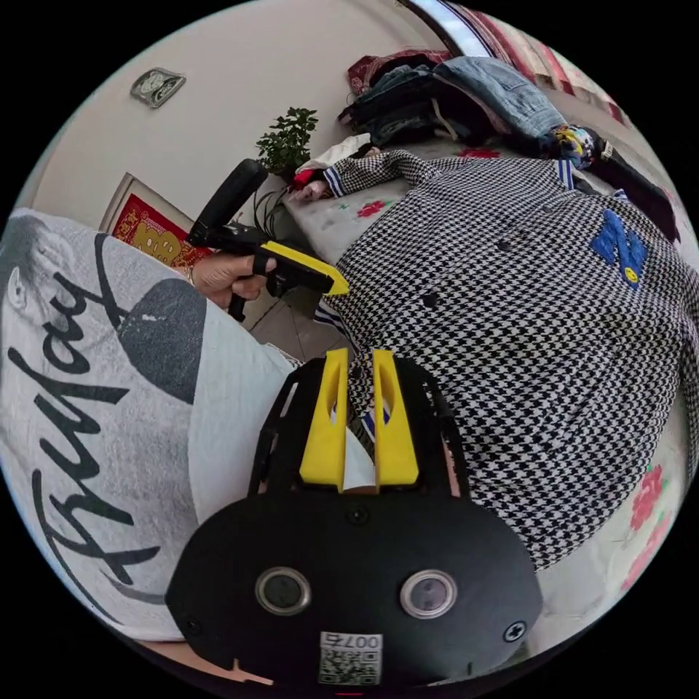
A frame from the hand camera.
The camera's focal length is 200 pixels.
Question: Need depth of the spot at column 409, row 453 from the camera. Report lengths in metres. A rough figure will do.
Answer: 0.07 m

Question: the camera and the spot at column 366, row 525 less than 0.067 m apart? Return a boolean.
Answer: True

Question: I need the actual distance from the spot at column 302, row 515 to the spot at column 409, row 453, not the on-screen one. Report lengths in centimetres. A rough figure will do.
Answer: 4 cm

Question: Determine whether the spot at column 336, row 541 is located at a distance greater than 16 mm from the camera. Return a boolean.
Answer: True

